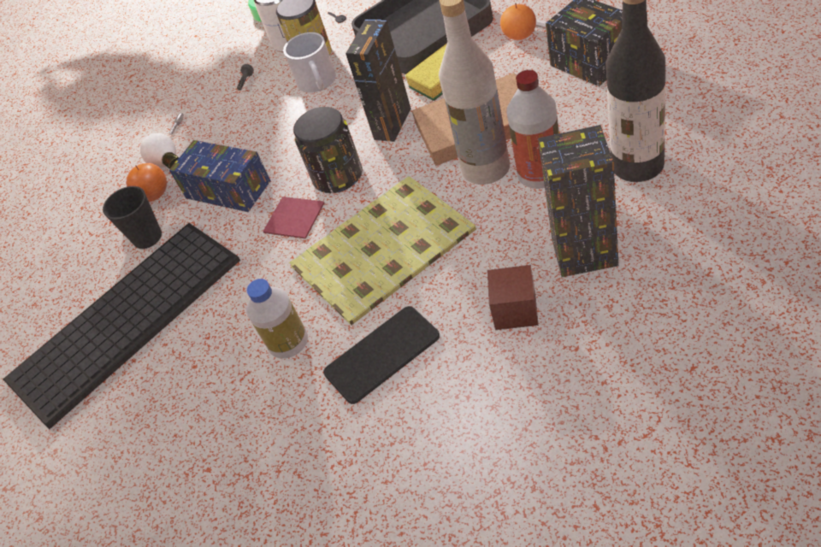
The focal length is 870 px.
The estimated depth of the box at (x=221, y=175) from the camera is 1.35 metres.
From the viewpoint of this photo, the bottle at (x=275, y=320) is 1.12 metres away.
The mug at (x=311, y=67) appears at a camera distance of 1.49 metres.
